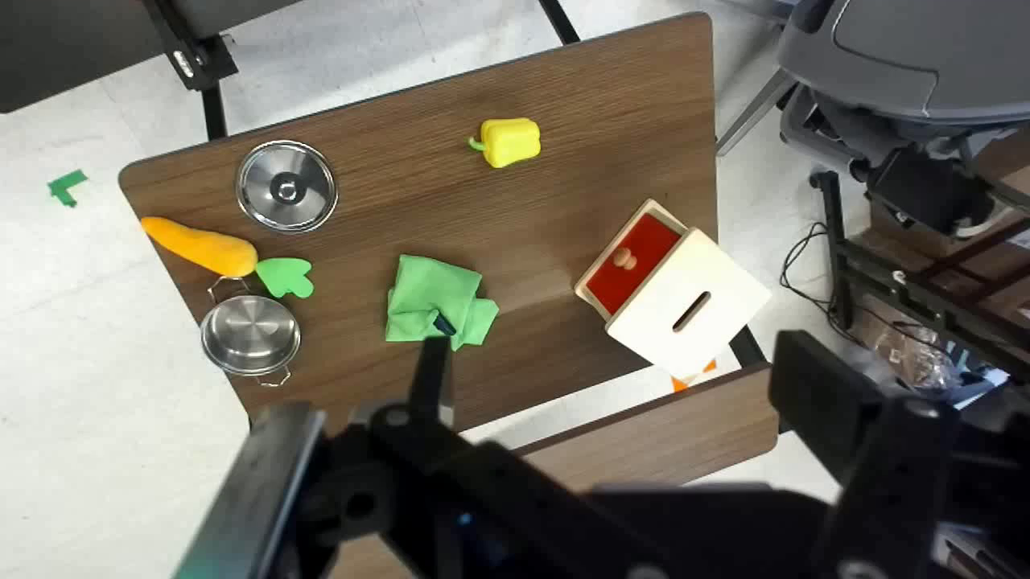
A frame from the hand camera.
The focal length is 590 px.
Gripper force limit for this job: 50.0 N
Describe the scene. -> A wooden-topped table seen from above holds a small metal pot, a lid, toy vegetables, a green cloth and a pale box with a red drawer. Dark gripper parts fill the bottom of the view. A grey chair and some equipment are at the right.
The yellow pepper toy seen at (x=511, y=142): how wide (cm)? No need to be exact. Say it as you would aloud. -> five centimetres
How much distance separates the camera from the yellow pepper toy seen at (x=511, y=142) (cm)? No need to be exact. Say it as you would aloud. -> fifty-nine centimetres
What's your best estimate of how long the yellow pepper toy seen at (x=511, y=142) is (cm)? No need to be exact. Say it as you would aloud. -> seven centimetres
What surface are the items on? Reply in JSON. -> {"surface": "brown wood-grain tabletop"}
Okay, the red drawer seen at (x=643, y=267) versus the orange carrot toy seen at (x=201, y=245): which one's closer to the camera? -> the orange carrot toy
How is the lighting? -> The scene is brightly lit, with the pale floor looking almost washed out.
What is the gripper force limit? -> 50.0 N
